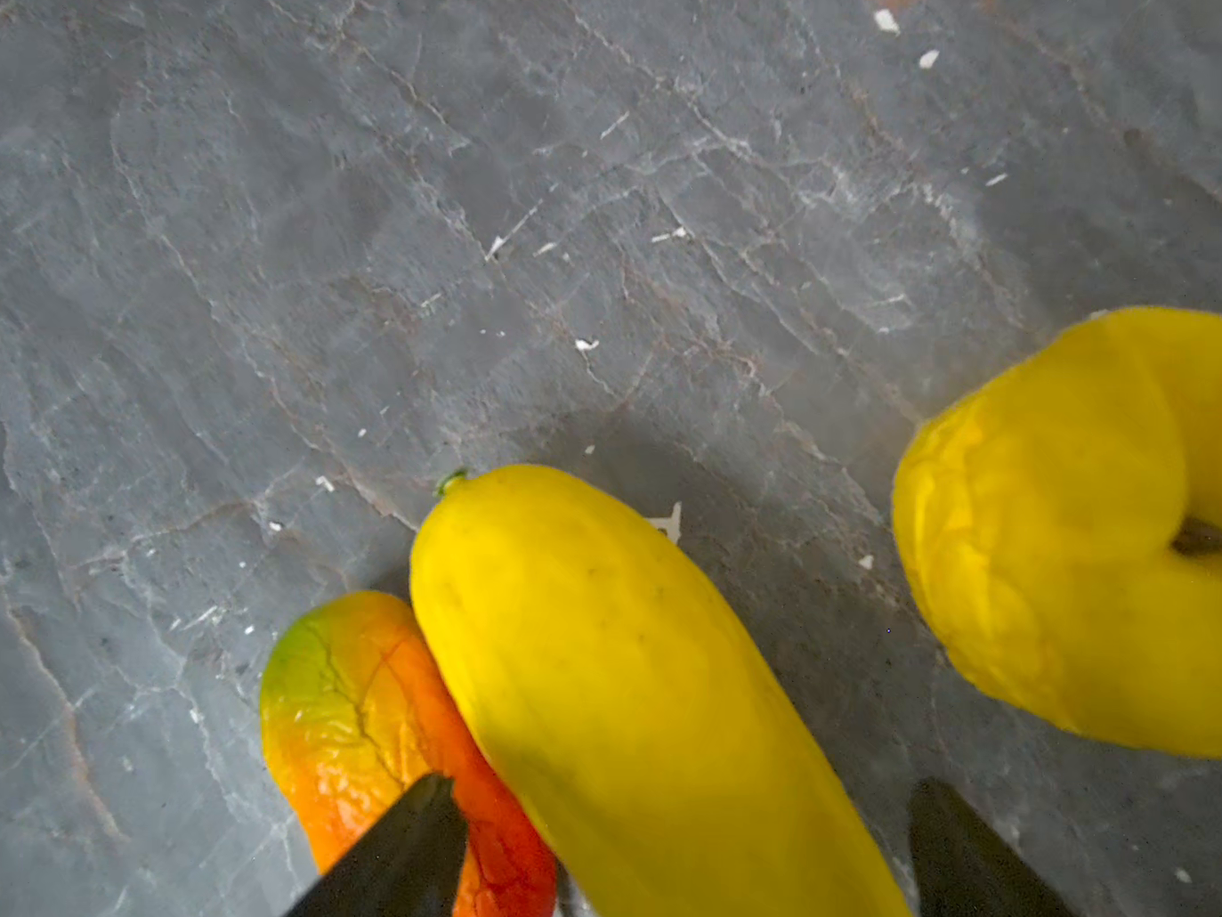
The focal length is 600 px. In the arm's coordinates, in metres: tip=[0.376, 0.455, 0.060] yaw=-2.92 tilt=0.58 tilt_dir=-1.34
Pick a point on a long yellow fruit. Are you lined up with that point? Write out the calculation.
Long yellow fruit: at (653, 715)
Spot straight below the gripper: (689, 799)
Error right in the picture ≈ -0.005 m
Error up in the picture ≈ 0.012 m
Picture right, in the arm's axes = (cos(yaw), sin(yaw)) = (cos(-2.92), sin(-2.92)) = (-0.976, -0.220)
Picture up, in the arm's axes = (-sin(yaw), cos(yaw)) = (0.220, -0.976)
Move = error right * picture right + error up * picture up = -0.005 * (-0.976, -0.220) + 0.012 * (0.220, -0.976) = (0.008, -0.011) m
Target = tip + move = (0.376, 0.455) + (0.008, -0.011) = (0.384, 0.444) m
Distance to move = sqrt(0.008^2 + (-0.011)^2) = 0.014 m
Lined up (within 0.02 m)? 0.014 < 0.02, so yes
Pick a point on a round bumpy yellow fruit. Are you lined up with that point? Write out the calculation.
Round bumpy yellow fruit: at (1142, 530)
Spot straight below the gripper: (689, 799)
Error right in the picture ≈ 0.062 m
Error up in the picture ≈ 0.039 m
Picture right, in the arm's axes = (cos(yaw), sin(yaw)) = (cos(-2.92), sin(-2.92)) = (-0.976, -0.220)
Picture up, in the arm's axes = (-sin(yaw), cos(yaw)) = (0.220, -0.976)
Move = error right * picture right + error up * picture up = 0.062 * (-0.976, -0.220) + 0.039 * (0.220, -0.976) = (-0.052, -0.052) m
Target = tip + move = (0.376, 0.455) + (-0.052, -0.052) = (0.324, 0.403) m
Distance to move = sqrt((-0.052)^2 + (-0.052)^2) = 0.074 m
Lined up (within 0.02 m)? 0.074 >= 0.02, so no
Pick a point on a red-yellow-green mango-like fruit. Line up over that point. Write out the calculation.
Red-yellow-green mango-like fruit: at (348, 696)
Spot straight below the gripper: (689, 799)
Error right in the picture ≈ -0.063 m
Error up in the picture ≈ 0.011 m
Picture right, in the arm's axes = (cos(yaw), sin(yaw)) = (cos(-2.92), sin(-2.92)) = (-0.976, -0.220)
Picture up, in the arm's axes = (-sin(yaw), cos(yaw)) = (0.220, -0.976)
Move = error right * picture right + error up * picture up = -0.063 * (-0.976, -0.220) + 0.011 * (0.220, -0.976) = (0.064, 0.003) m
Target = tip + move = (0.376, 0.455) + (0.064, 0.003) = (0.440, 0.458) m
Distance to move = sqrt(0.064^2 + 0.003^2) = 0.064 m
Lined up before moving (within 0.02 m)? 0.064 >= 0.02, so no
